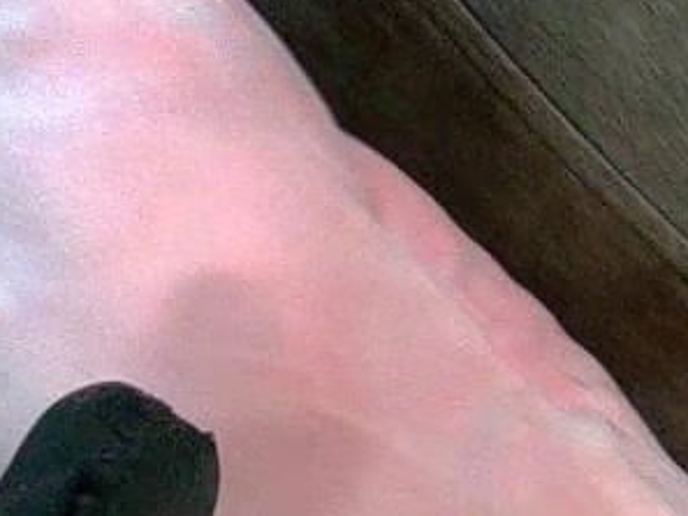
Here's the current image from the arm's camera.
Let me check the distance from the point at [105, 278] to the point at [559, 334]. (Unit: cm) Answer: 8.8 cm.
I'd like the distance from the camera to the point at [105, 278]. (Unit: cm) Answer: 17.7 cm.
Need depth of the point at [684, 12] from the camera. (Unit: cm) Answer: 15.7 cm.
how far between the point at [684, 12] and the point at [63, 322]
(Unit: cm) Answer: 12.3 cm.
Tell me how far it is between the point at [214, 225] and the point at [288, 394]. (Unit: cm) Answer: 3.3 cm.
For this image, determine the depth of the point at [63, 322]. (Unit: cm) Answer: 17.9 cm.
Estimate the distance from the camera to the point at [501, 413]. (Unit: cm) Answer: 17.1 cm.
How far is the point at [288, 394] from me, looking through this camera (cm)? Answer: 17.0 cm.
